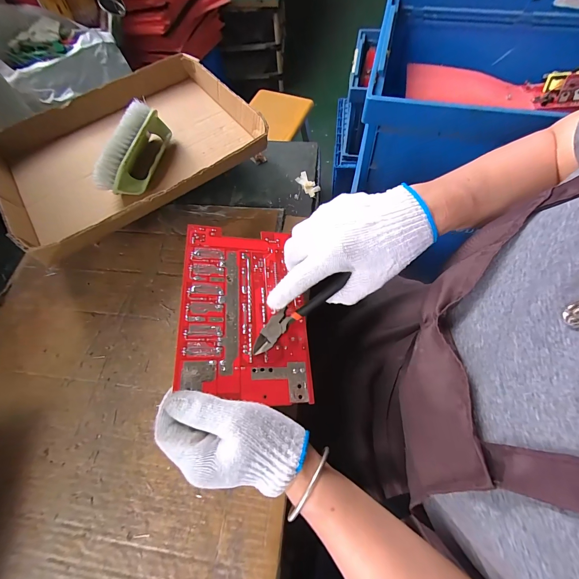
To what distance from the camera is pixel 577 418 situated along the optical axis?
0.435ft

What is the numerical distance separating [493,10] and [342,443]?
0.835 metres

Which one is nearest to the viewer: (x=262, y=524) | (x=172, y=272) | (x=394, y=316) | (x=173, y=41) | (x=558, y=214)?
(x=558, y=214)

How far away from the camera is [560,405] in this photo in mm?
141

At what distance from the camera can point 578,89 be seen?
54.4 centimetres

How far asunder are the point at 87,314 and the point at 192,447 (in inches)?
9.73

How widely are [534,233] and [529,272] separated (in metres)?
0.032

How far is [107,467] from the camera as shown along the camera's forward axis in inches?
11.83

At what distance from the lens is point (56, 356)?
35.6cm

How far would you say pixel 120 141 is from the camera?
1.139ft

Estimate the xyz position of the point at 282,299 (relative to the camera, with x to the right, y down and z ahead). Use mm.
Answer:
(-7, 9, 282)

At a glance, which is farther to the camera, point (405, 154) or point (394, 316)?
point (405, 154)

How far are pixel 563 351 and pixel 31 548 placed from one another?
44.4 centimetres

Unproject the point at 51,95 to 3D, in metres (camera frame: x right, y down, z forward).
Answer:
(-0.596, -0.486, 0.752)

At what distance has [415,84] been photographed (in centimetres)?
65.8

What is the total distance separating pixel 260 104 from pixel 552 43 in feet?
2.530

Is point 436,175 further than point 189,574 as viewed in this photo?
Yes

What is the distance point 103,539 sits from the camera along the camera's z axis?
274 millimetres

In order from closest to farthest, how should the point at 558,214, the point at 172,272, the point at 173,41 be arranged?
the point at 558,214
the point at 172,272
the point at 173,41

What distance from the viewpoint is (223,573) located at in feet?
0.849

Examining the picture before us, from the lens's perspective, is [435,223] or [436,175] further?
[436,175]

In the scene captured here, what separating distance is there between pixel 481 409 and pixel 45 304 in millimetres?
481

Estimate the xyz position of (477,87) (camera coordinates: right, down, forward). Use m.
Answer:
(0.400, -0.429, 0.636)
